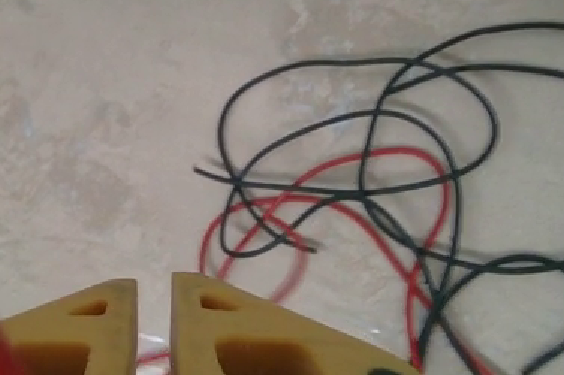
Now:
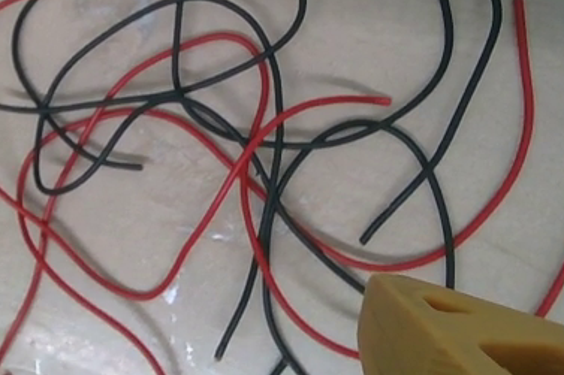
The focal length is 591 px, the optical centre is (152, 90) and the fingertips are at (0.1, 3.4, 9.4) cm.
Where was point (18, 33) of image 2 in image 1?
[226, 113]
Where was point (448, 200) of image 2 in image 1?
out of view
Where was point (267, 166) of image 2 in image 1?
[436, 278]
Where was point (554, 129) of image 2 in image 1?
out of view
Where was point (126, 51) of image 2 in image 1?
[318, 146]
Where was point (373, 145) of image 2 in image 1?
[547, 283]
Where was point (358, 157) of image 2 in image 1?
[529, 291]
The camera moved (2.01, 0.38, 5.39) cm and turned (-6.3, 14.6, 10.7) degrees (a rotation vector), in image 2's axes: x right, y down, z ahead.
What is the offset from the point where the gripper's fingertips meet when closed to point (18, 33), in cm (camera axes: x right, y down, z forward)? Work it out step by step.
In image 1: (226, 113)
Lens distortion: small
With the camera's turn undone = (226, 113) rotated by (6.3, -14.6, -10.7) degrees = (72, 48)
Disparity in x = 72 - 18 = 54 px
Pixels from centre = 72 - 152 = -80 px
Depth = (focal length * move right - pixels from centre * move ahead) / disparity = (591 * 2.01 - (-80) * 5.39) / 54 = (1187.91 - (-431.2)) / 54 = 1619.11 / 54 = 30.0 cm
Right of the camera = (x - centre x) * depth / focal length = (18 - 152) * 30.0 / 591 = -6.8 cm
Down from the camera = (y - centre y) * depth / focal length = (33 - 90) * 30.0 / 591 = -2.9 cm
From the fingertips = (right, down, depth) - fingertips = (-6.8, -2.9, 30.0) - (0.1, 3.4, 9.4) = (-6.9, -6.3, 20.6) cm
Between the fingers? no
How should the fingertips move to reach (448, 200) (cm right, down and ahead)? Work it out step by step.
In image 1: out of view, so can't triangulate
Estimated depth: about 24.0 cm
Right of the camera = (x - centre x) * depth / focal length = (448 - 152) * 24.0 / 591 = 12.0 cm
Down from the camera = (y - centre y) * depth / focal length = (200 - 90) * 24.0 / 591 = 4.5 cm
From the fingertips = (right, down, depth) - fingertips = (12.0, 4.5, 24.0) - (0.1, 3.4, 9.4) = (11.9, 1.1, 14.6) cm
Between the fingers? no
